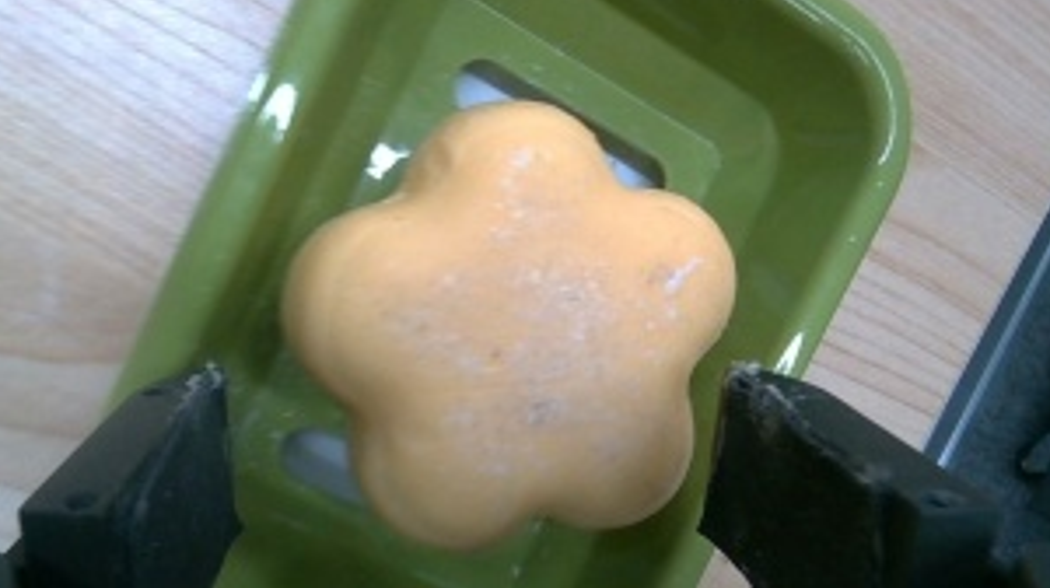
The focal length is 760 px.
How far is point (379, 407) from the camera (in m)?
0.103
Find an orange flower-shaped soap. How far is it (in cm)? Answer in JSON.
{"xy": [512, 320], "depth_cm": 10.1}
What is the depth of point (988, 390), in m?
0.992
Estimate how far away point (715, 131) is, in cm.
13.9
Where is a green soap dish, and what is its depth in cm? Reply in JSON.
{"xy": [810, 82], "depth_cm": 12.3}
